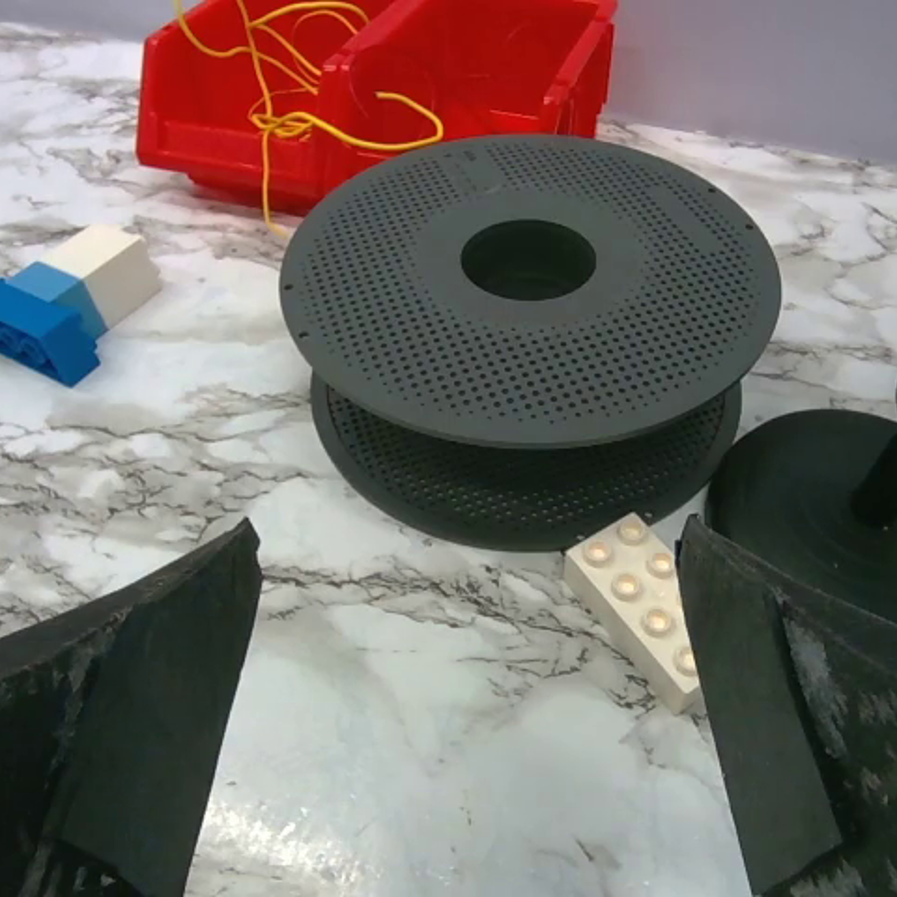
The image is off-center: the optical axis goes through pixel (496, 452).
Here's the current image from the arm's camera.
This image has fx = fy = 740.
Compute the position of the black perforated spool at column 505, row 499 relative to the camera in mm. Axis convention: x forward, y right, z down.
(283, 3, 18)
